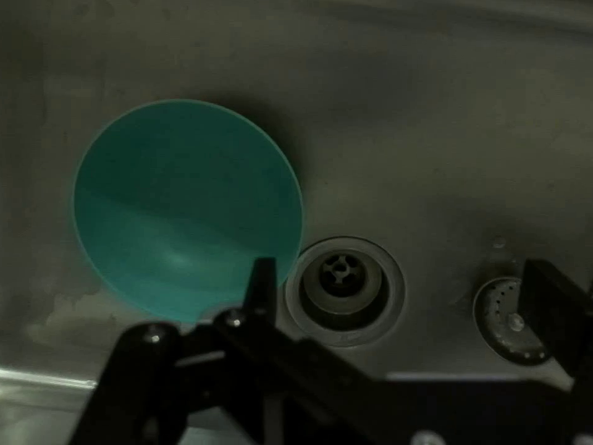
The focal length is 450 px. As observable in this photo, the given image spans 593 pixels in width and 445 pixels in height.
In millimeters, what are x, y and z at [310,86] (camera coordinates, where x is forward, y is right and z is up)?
(365, 11, 110)

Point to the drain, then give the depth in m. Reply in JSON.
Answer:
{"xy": [344, 291], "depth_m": 0.445}

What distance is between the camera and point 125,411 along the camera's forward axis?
0.085 metres

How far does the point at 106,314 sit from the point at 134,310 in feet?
0.094

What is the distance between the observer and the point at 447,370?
0.441 meters

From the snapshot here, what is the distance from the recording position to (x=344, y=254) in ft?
1.387

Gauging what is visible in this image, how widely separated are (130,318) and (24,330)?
0.106 m

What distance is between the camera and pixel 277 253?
0.380m

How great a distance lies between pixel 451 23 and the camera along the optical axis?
34.4 centimetres

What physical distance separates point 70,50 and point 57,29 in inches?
0.66

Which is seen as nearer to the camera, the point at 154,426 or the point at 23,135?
the point at 154,426

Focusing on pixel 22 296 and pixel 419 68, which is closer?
pixel 419 68

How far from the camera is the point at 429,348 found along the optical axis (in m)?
0.436

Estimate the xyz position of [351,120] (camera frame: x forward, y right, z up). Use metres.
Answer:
(0.372, 0.046, 0.084)

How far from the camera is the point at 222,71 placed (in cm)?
36.6

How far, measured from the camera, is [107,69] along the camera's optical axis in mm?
371

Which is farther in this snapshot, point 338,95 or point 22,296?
point 22,296

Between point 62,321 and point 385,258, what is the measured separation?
0.316 m

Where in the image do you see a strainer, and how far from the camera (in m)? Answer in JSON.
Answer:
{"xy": [506, 311], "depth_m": 0.410}
